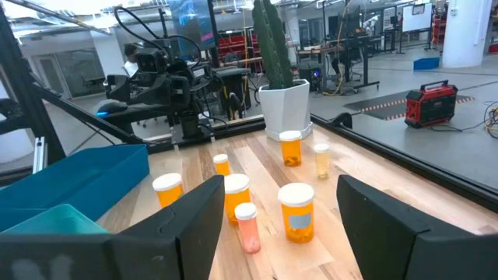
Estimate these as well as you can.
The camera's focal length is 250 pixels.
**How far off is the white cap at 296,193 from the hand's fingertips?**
0.219 meters.

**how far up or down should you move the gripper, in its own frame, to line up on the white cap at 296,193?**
Down by 0.118 meters.

